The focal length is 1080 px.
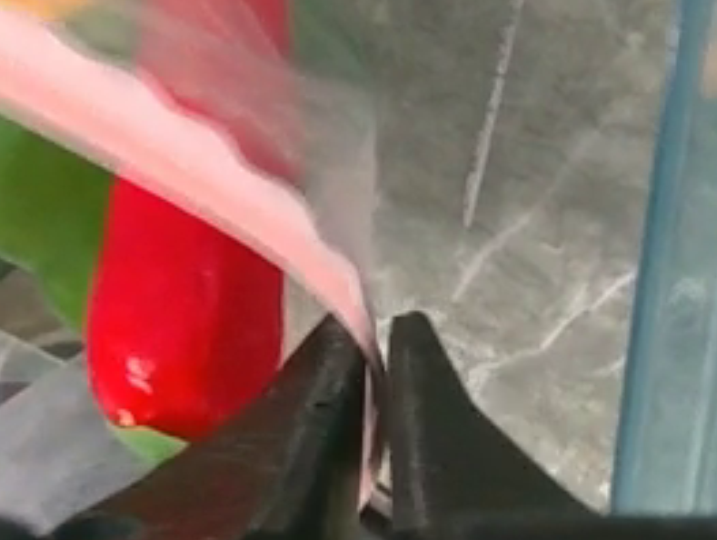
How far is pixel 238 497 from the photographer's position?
8.5 centimetres

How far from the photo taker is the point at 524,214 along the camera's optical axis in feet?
0.92

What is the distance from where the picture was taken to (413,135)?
0.30m

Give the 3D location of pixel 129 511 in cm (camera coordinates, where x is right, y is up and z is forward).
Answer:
(-1.7, -1.8, 8.2)

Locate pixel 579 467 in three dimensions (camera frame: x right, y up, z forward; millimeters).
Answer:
(62, -55, 299)

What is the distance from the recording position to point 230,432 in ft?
0.33

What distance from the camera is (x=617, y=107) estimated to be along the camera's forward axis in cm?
25.2

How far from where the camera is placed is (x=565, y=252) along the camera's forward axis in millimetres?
277

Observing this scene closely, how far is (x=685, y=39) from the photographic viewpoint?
0.770ft

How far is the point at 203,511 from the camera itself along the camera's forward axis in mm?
82

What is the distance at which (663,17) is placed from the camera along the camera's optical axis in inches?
9.31

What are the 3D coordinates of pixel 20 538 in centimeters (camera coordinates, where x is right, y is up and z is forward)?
(-1.2, -1.0, 4.1)
